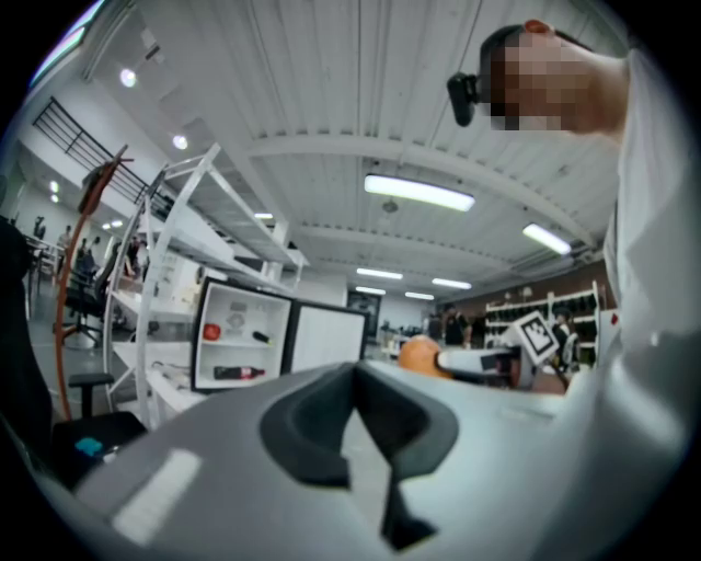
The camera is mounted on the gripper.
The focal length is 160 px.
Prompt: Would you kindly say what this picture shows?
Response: It shows a fisheye view of a large indoor workspace, with a dark gripper in front, shelving and an open white box-like cabinet behind it, and a person at the right.

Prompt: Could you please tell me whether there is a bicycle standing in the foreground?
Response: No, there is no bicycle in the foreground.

Prompt: How far is the fridge seen at (242, 334) from me, looking through this camera, in metres? Reply in plain English.
Response: That's 0.77 m.

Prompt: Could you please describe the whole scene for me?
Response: A wide-angle camera looks past a dark gripper into a bright, open room with a ribbed white ceiling and long light fixtures. On the left are metal shelves, an office chair and an open cabinet holding a few items, while a person in light clothing with a head-mounted device is close by on the right. Several other people can be seen farther back.

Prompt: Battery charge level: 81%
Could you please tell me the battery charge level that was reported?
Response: It is 81%.

